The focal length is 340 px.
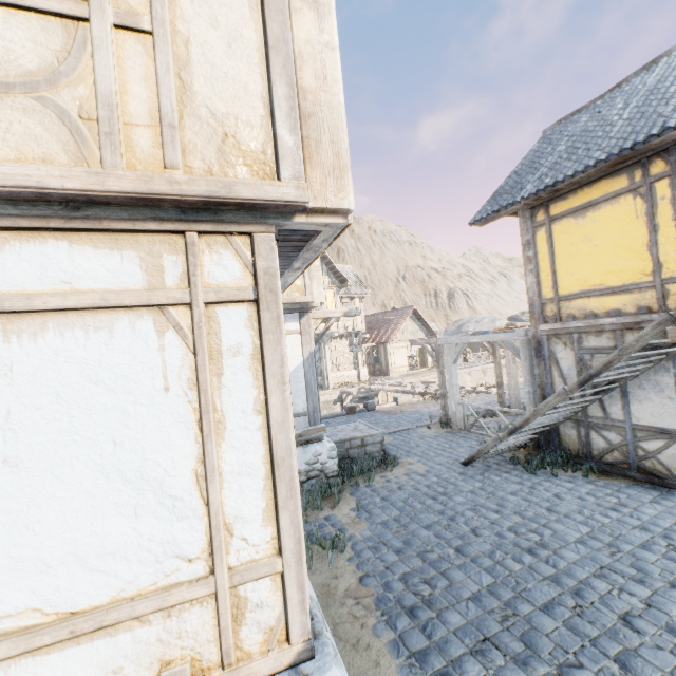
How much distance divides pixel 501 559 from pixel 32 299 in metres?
5.68

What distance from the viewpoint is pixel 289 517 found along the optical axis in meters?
2.26

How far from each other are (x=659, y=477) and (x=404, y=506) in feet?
15.1

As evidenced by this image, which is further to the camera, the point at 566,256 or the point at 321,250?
the point at 566,256

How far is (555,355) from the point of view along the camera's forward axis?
7.58m

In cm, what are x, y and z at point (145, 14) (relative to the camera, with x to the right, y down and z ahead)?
(-113, -190, 199)

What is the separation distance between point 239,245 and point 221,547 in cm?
194

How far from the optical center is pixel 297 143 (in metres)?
2.21

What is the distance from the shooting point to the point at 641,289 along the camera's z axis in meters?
6.11

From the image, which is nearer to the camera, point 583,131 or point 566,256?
point 566,256

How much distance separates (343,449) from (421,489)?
2.17 metres

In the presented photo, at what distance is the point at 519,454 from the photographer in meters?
8.23

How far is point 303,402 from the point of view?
24.3 ft

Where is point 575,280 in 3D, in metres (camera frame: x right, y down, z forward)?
(5.00, -1.21, 7.12)

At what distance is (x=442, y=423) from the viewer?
11180 millimetres

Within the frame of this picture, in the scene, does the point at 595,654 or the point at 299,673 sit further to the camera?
the point at 595,654

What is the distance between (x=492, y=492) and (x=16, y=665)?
6.67 m

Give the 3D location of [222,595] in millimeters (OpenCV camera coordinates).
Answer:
(-718, 1598, 2100)

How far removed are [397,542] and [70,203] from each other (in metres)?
5.59

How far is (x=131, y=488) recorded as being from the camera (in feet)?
6.57

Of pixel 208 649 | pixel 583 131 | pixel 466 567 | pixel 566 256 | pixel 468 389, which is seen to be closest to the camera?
pixel 208 649

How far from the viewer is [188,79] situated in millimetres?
2047

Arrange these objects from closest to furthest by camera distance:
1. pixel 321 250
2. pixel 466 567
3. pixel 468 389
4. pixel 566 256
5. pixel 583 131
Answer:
1. pixel 321 250
2. pixel 466 567
3. pixel 566 256
4. pixel 583 131
5. pixel 468 389
